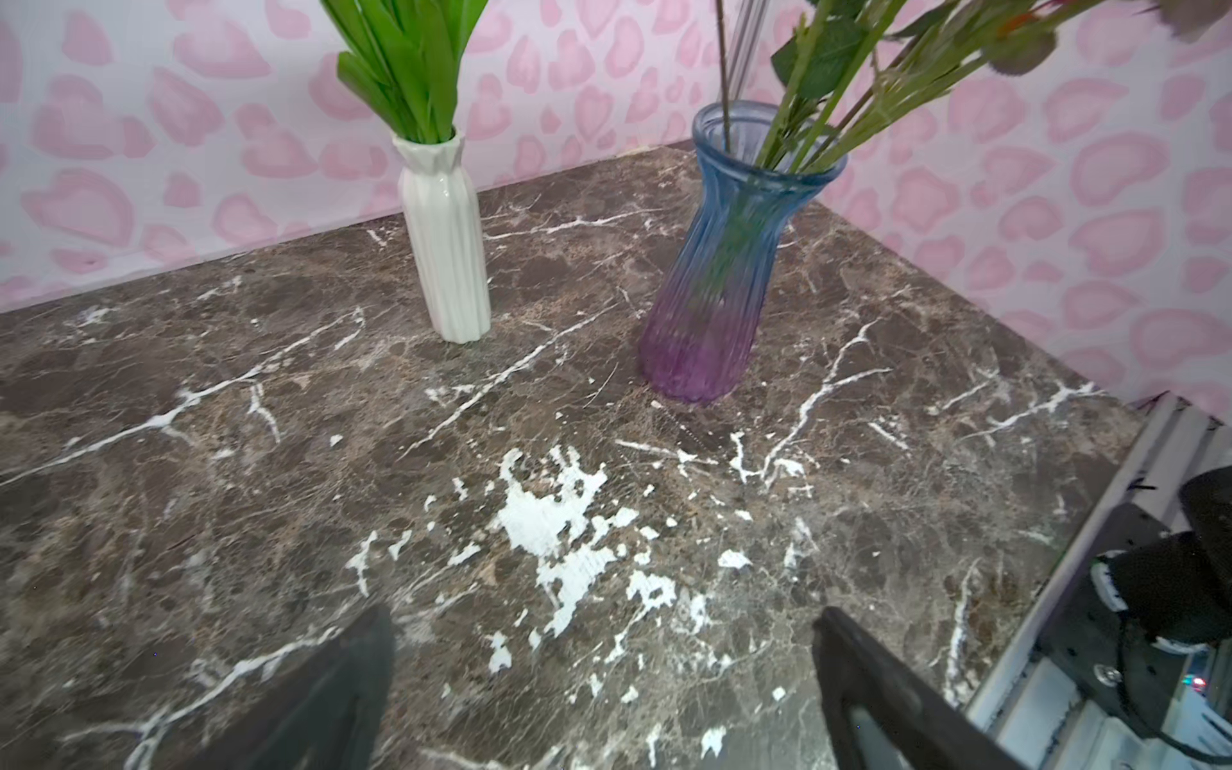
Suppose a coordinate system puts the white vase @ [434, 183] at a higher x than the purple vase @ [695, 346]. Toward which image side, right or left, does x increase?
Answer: left
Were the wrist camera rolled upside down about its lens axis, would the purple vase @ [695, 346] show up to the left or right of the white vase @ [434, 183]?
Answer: left
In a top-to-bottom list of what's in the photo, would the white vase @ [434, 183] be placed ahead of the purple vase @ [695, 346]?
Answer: yes
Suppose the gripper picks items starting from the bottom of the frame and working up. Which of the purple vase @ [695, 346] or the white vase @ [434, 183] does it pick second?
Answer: the white vase
